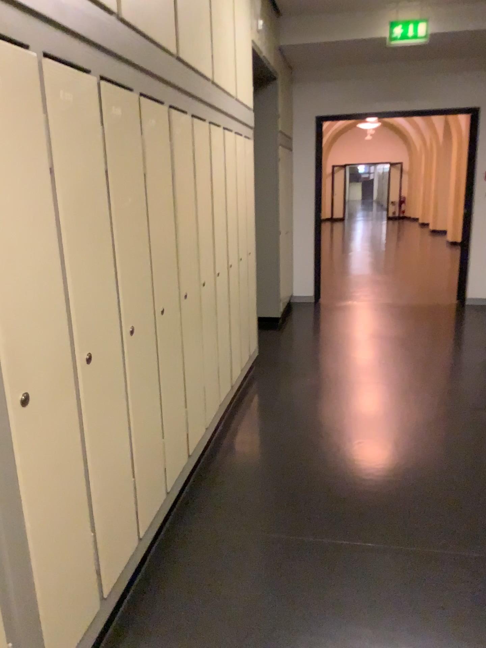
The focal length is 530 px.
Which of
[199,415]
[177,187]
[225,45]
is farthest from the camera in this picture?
[225,45]

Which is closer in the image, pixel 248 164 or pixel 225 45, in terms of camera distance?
pixel 225 45

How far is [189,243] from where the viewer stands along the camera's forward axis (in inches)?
96.3

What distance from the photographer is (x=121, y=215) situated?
69.1 inches

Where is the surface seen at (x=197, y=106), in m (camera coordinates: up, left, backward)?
(1.00, 0.21, -2.55)

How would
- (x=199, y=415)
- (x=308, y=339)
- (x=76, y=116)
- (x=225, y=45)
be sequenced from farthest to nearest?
(x=308, y=339) > (x=225, y=45) > (x=199, y=415) > (x=76, y=116)

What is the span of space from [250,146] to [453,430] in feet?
7.46

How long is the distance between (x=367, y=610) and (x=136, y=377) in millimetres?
1130

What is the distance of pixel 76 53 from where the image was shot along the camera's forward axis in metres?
1.45

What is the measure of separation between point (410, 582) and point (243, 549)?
0.65 meters

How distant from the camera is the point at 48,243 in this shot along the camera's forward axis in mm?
1324

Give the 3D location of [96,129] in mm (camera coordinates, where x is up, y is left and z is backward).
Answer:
(549, 426, -1563)

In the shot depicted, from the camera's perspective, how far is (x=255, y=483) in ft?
8.74

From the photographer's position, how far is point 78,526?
1513mm

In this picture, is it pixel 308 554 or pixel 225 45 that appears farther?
pixel 225 45

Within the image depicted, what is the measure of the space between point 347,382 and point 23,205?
10.2ft

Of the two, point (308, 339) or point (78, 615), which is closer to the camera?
point (78, 615)

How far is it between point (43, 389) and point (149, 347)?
0.68 m

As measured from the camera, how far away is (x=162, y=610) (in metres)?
1.85

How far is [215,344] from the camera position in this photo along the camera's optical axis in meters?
3.00

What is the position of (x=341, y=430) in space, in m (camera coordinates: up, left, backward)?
(-0.68, -0.60, -3.21)

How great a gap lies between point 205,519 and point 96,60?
1862mm

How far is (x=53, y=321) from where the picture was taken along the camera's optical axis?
1.36 m
